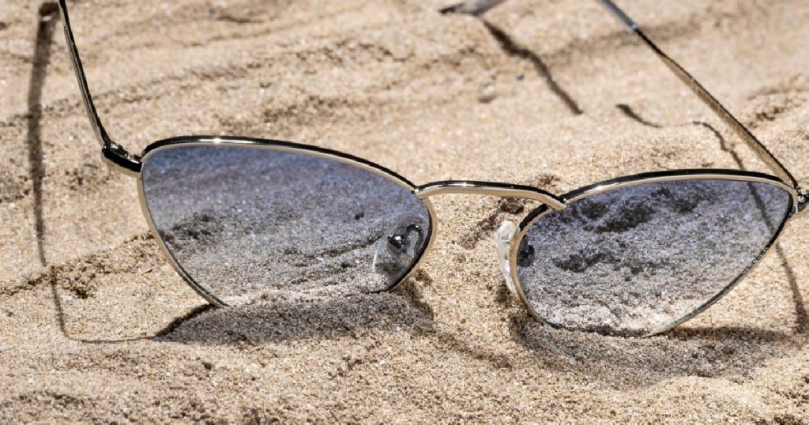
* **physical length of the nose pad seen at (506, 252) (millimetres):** 13
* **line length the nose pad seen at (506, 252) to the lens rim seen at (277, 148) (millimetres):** 47
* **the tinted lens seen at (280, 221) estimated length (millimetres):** 53
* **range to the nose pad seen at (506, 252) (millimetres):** 211
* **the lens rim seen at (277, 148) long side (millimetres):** 53
